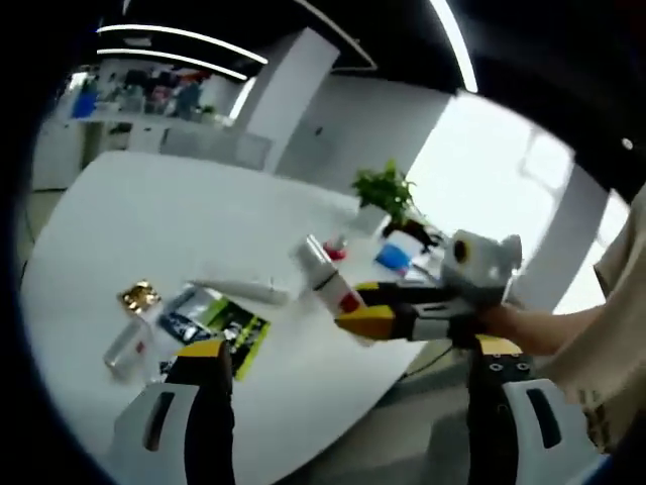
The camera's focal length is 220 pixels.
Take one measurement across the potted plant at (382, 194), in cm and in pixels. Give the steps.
True size: about 26.0 cm
Edge pixels: (359, 197), (409, 192)
Size in pixels = sqrt((409 - 359)^2 + (197 - 192)^2) = 50 px
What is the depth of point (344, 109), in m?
2.722
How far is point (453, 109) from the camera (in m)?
1.966
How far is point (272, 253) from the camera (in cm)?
50.1
